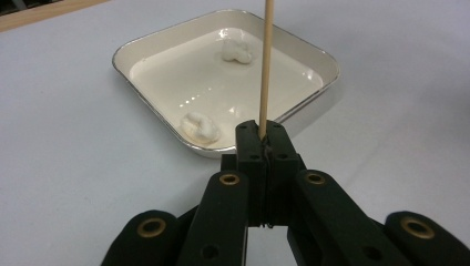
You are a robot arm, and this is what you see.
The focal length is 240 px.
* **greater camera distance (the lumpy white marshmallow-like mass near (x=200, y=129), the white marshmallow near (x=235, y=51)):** white marshmallow
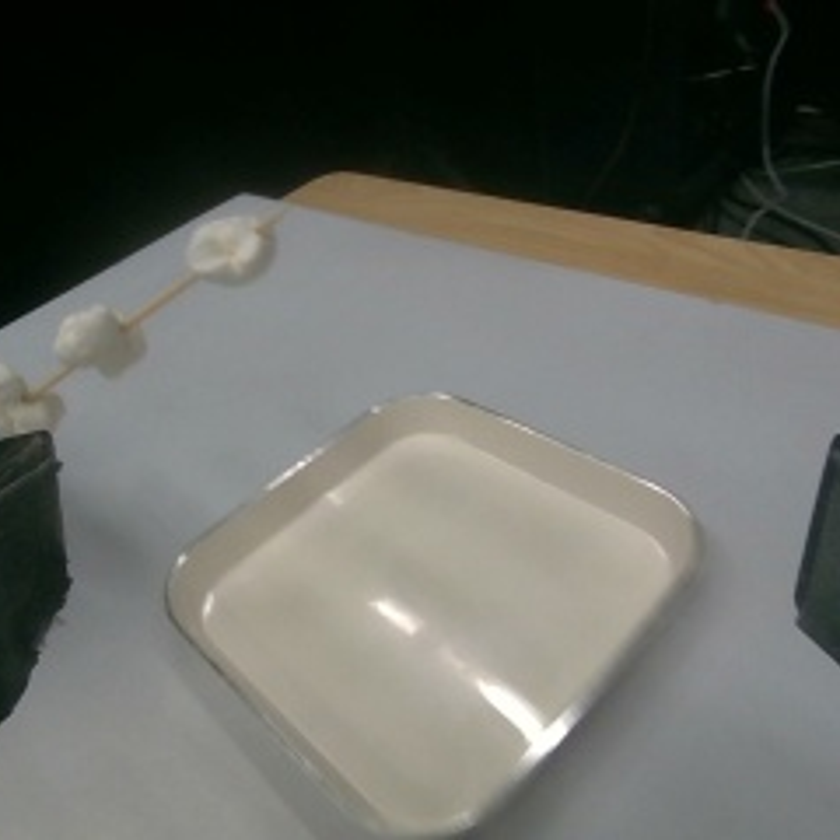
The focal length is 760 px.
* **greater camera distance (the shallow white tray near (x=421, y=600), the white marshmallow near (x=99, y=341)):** shallow white tray
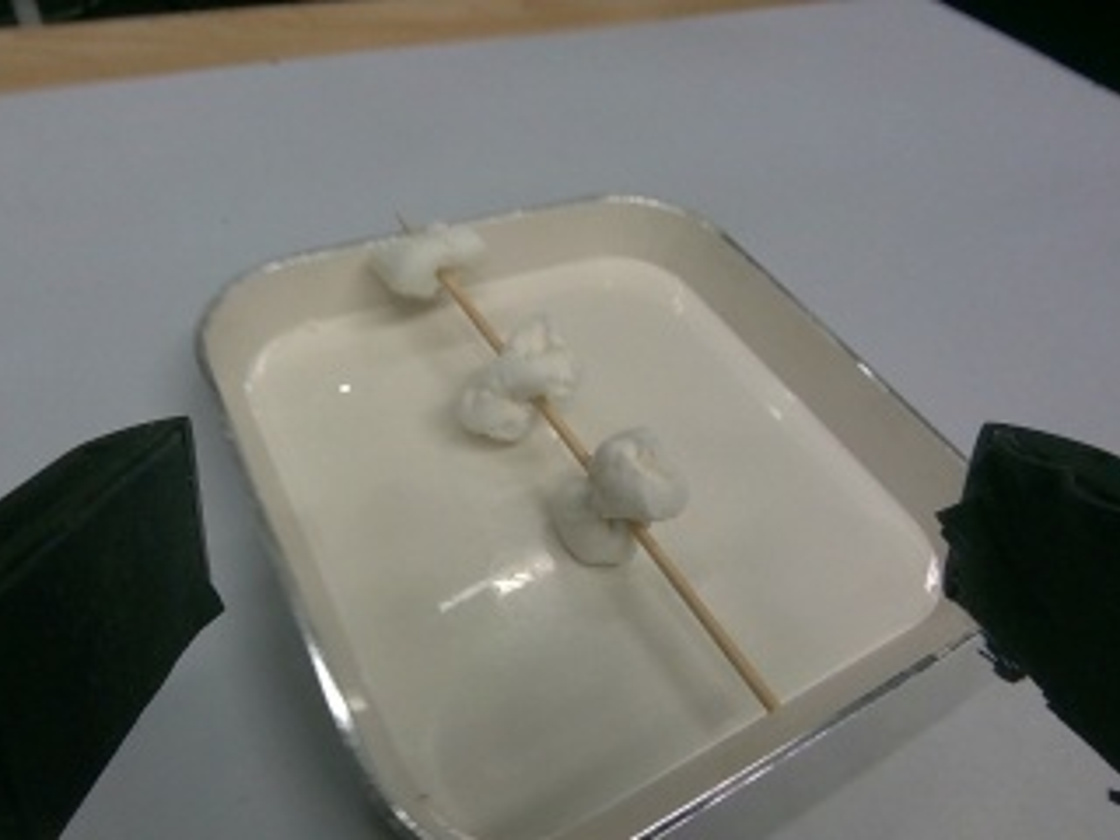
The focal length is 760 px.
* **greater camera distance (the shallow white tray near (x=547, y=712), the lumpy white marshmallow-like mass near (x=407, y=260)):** lumpy white marshmallow-like mass
